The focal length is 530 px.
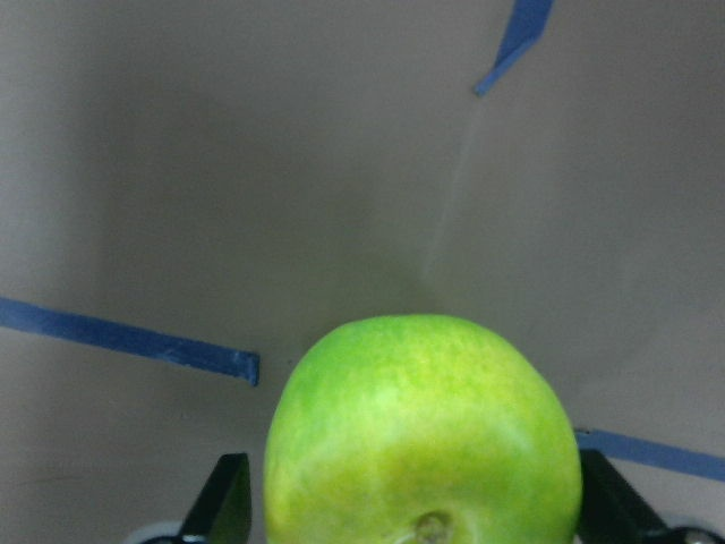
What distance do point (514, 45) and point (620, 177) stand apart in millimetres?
49

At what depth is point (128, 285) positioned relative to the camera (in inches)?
6.38

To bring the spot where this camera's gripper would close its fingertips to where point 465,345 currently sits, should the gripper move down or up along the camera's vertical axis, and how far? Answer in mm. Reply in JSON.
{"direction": "up", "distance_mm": 38}

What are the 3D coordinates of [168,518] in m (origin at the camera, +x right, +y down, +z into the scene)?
(-0.072, 0.089, 0.192)

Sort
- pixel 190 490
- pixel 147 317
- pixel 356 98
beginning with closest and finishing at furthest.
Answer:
pixel 356 98, pixel 147 317, pixel 190 490

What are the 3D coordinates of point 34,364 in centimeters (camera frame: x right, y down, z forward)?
(-10.7, 2.9, 17.0)

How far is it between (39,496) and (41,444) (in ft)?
0.08

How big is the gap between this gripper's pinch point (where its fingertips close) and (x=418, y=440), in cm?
4.3

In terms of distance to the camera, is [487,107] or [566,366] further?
[566,366]

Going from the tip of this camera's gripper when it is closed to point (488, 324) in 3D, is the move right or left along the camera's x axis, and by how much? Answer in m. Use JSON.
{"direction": "right", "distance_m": 0.027}

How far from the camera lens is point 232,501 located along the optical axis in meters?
0.13

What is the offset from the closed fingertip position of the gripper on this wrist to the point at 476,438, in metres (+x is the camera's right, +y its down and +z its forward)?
(0.013, -0.019, -0.037)

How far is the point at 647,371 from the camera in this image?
17.5 cm

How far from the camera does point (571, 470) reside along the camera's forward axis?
132mm

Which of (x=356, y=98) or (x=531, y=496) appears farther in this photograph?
(x=356, y=98)

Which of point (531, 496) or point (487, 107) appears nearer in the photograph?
point (531, 496)

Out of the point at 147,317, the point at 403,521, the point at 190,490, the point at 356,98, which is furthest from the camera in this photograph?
the point at 190,490

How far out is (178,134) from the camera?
0.15 m

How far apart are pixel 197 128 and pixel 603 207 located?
120mm

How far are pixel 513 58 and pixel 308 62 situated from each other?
0.06 metres

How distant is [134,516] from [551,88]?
200mm

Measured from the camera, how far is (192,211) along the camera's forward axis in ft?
0.51

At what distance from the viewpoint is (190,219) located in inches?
6.13

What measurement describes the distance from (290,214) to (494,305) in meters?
0.07

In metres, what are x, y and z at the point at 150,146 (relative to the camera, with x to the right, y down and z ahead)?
(-0.061, -0.036, 0.149)

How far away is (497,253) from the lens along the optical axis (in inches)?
6.33

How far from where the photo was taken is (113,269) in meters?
0.16
